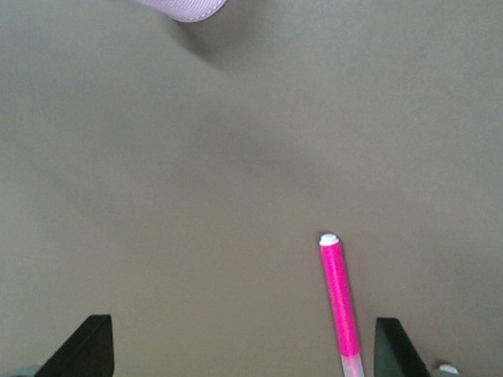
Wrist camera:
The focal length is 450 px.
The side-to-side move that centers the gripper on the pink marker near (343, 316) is 66 mm to the right.
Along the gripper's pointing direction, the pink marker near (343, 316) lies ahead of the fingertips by 176 mm.
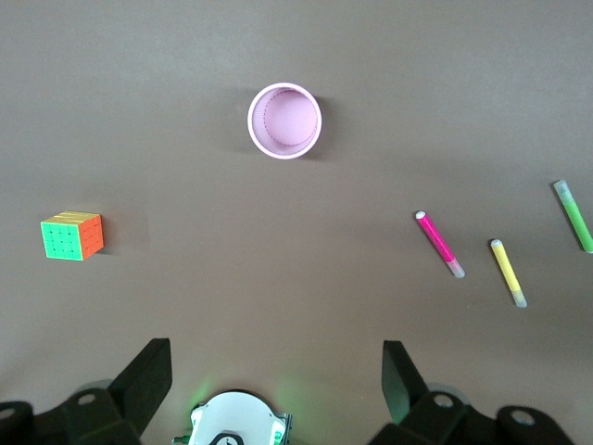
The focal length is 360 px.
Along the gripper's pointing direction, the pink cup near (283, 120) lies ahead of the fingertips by 378 mm.
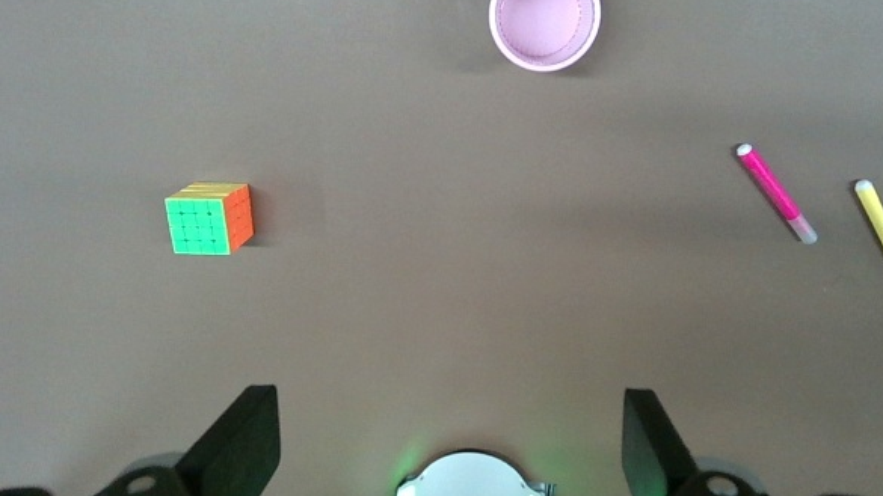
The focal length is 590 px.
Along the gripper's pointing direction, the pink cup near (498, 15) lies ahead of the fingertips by 366 mm.
